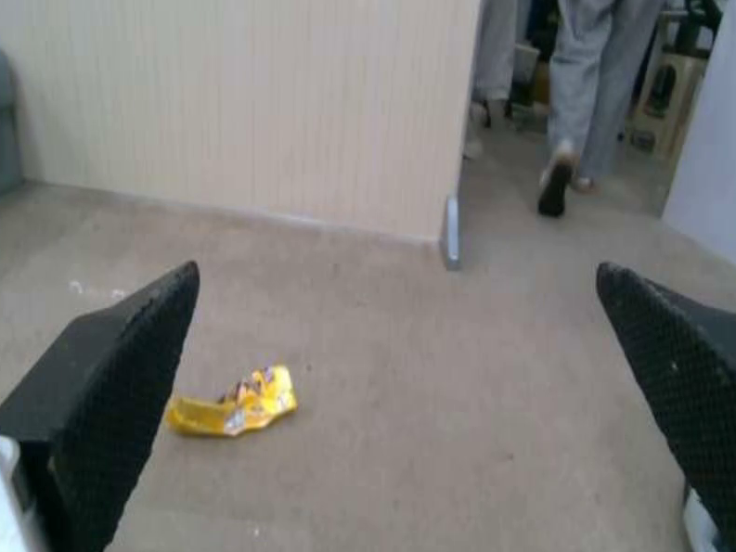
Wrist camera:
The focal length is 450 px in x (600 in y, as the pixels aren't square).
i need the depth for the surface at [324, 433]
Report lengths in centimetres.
69.0 cm
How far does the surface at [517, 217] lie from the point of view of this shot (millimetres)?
1643 mm
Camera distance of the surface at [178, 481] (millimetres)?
587 mm
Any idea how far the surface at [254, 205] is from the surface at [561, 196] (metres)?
1.142 m
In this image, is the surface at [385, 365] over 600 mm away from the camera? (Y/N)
Y
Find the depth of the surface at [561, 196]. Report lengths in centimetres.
172.1 cm
